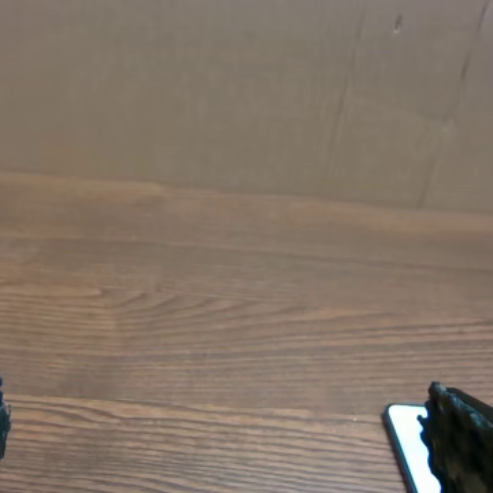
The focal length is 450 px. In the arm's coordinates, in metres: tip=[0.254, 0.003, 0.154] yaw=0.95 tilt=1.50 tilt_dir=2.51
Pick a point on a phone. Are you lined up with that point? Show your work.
Phone: at (403, 412)
Going straight down, the gripper lands: below the image
Error right in the image ≈ 0.145 m
Error up in the image ≈ 0.142 m
Image right, in the arm's axes = (cos(yaw), sin(yaw)) = (cos(0.95), sin(0.95)) = (0.582, 0.813)
Image up, in the arm's axes = (-sin(yaw), cos(yaw)) = (-0.813, 0.582)
Move = error right × image right + error up × image up = 0.145 × (0.582, 0.813) + 0.142 × (-0.813, 0.582) = (-0.031, 0.201) m
Goal = tip + move = (0.254, 0.003) + (-0.031, 0.201) = (0.223, 0.204) m
Length of the move = √((-0.031)² + 0.201²) = 0.203 m
Lined up (within 0.02 m)? 0.203 ≥ 0.02, so no
